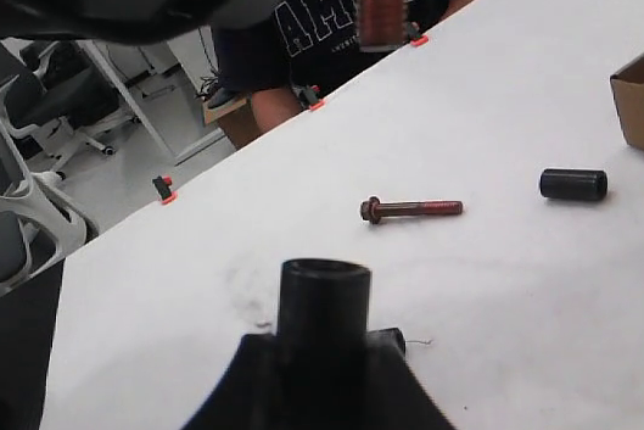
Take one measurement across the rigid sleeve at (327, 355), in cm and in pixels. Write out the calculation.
Actual size ≈ 1.6 cm
Edges: (277, 351), (365, 359)
Apparent size = sqrt((365 - 277)^2 + (359 - 351)^2) = 88 px
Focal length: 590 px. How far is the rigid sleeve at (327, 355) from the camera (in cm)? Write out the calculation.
Distance from the camera = focal length * actual size / apparent size = 590 * 1.6 / 88 = 10.7 cm
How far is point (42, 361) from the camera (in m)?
0.50
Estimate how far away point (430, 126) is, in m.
0.49
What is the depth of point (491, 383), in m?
0.28
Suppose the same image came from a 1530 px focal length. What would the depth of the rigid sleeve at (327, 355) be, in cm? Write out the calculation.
Distance from the camera = focal length * actual size / apparent size = 1530 * 1.6 / 88 = 27.8 cm
